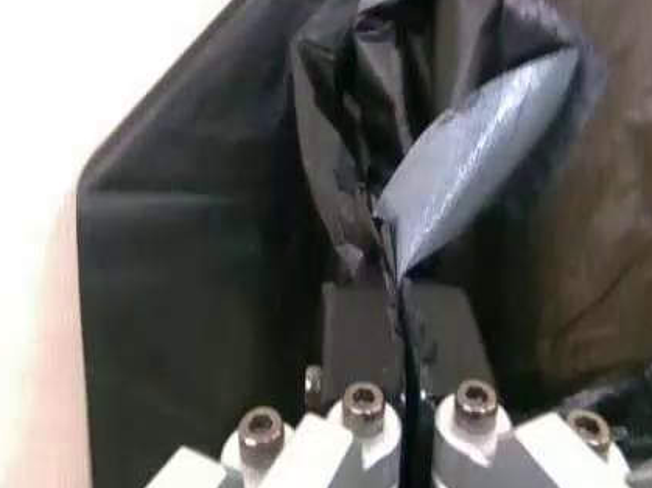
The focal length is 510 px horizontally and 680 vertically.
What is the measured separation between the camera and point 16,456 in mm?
239

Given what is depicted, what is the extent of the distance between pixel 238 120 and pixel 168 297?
67 mm

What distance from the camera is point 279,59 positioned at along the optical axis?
22.4 cm

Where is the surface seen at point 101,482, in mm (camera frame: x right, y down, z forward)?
(-104, 83, 233)

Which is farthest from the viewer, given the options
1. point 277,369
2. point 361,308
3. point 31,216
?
point 277,369

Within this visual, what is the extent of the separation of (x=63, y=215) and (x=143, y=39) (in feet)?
0.218

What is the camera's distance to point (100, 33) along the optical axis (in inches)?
8.22

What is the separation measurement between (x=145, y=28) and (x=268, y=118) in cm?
5.8

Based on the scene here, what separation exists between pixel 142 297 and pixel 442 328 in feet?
0.515

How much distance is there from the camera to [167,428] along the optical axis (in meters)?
0.239

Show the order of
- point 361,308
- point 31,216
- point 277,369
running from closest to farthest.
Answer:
point 361,308 < point 31,216 < point 277,369

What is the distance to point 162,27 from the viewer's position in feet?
0.718

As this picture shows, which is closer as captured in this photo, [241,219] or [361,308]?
[361,308]

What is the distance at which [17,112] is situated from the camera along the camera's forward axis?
0.667 feet

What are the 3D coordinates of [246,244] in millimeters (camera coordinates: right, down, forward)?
(-36, 0, 235)

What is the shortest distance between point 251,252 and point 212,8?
0.083 m

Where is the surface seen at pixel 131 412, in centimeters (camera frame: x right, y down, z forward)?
(-8.9, 5.8, 23.1)

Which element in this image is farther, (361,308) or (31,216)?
(31,216)

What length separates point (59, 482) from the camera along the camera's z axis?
0.829ft

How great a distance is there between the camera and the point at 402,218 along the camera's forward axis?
0.128 m

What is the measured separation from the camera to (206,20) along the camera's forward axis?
22.7 cm

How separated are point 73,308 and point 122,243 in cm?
4.0

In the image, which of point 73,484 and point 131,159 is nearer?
point 131,159
